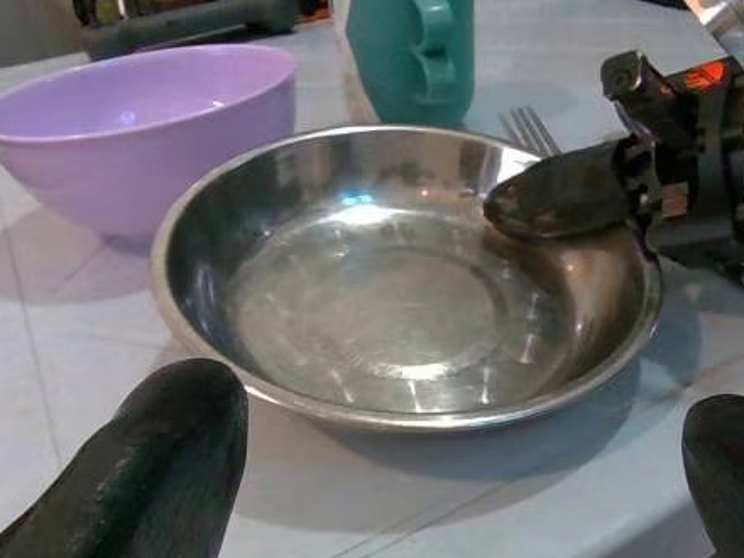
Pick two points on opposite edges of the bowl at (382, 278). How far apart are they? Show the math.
Real span ~ 15.6 cm
Opposite edges: (154, 278), (660, 278)
Span in pixels = 660 - 154 = 506 px
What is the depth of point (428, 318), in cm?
25.6
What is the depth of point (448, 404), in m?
0.220
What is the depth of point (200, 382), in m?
0.090
